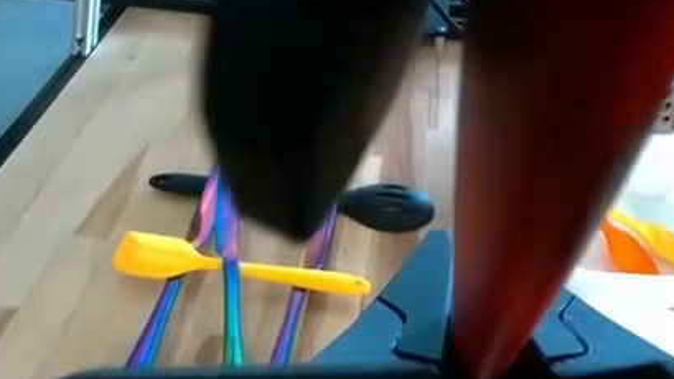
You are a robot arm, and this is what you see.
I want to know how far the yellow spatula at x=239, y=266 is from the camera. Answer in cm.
45.3 cm

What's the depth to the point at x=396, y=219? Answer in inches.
19.4 in

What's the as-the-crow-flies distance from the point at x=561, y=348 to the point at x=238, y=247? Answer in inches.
17.0 in

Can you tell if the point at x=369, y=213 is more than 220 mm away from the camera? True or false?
True

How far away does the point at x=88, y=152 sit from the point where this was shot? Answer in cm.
56.5 cm

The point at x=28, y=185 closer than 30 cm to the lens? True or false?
False

